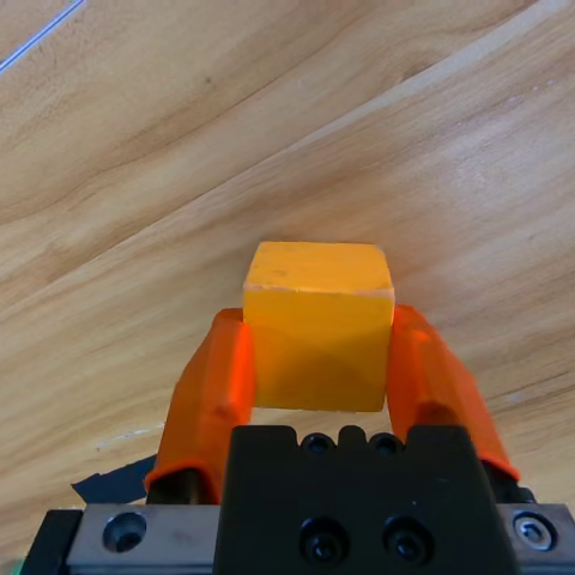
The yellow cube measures 3.9 cm across.
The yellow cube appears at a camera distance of 12.6 cm.
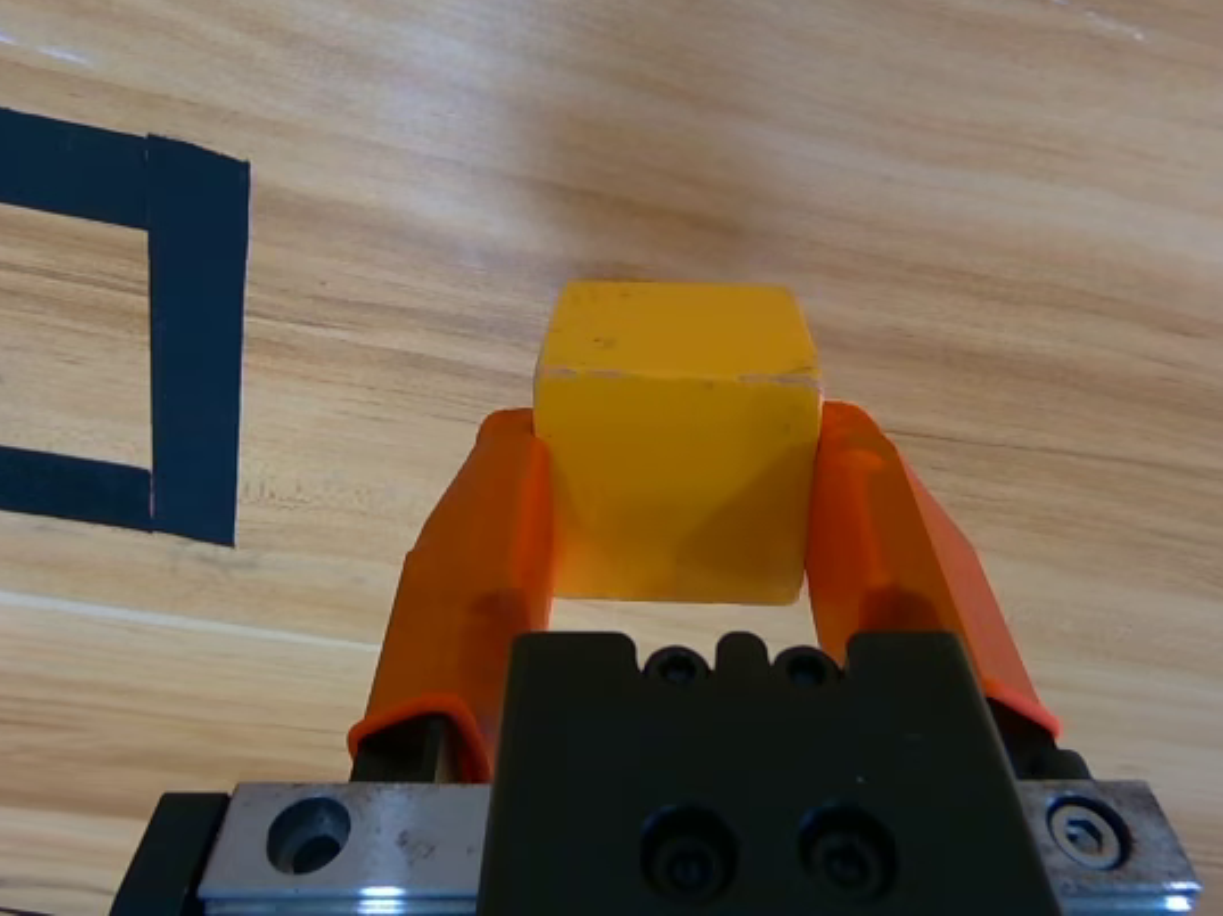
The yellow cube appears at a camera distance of 12.6 cm.
